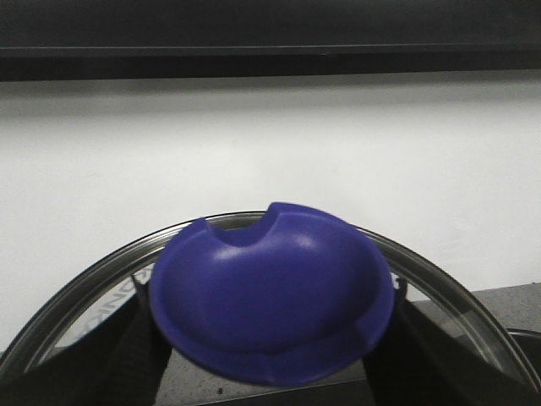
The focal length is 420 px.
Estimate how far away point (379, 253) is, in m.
0.109
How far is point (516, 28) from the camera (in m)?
0.353
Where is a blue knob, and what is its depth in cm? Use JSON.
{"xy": [279, 300], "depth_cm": 10.5}
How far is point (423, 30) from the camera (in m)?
0.340
